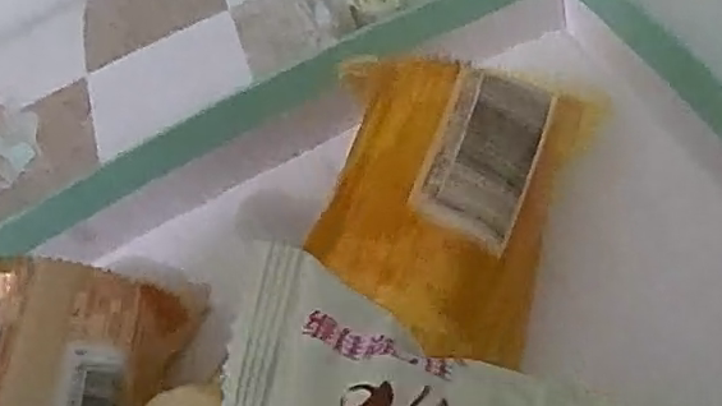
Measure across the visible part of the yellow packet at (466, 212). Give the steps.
Physical size ≈ 4.7 cm
Edges: (341, 177), (543, 235)
Size in pixels = √((543 − 341)² + (235 − 177)²) = 210 px
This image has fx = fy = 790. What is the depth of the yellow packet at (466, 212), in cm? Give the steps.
Depth = focal length × physical size / size in pixels = 790 × 4.7 / 210 = 17.7 cm
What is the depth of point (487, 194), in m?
0.168
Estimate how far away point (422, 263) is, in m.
0.160
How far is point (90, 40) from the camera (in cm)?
29.4
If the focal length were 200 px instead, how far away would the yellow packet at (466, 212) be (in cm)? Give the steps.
Depth = focal length × physical size / size in pixels = 200 × 4.7 / 210 = 4.5 cm
